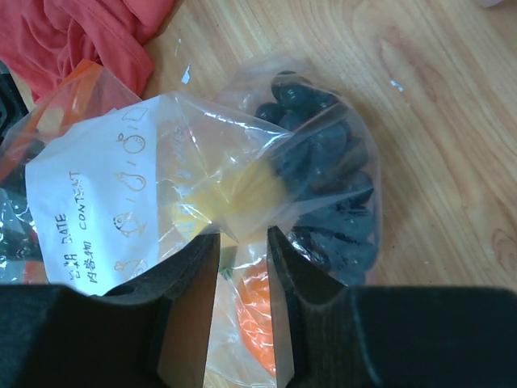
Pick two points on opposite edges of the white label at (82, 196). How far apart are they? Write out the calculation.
Actual size ≈ 5.7 cm
Edge pixels: (27, 196), (156, 196)
Size in pixels = 156 − 27 = 129 px
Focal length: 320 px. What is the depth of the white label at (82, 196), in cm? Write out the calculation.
Distance from the camera = focal length × actual size ÷ size in pixels = 320 × 5.7 ÷ 129 = 14.1 cm
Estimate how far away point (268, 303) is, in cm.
18.8
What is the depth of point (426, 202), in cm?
18.7
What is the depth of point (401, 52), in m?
0.18
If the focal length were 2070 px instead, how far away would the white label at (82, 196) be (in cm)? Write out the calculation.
Distance from the camera = focal length × actual size ÷ size in pixels = 2070 × 5.7 ÷ 129 = 91.5 cm
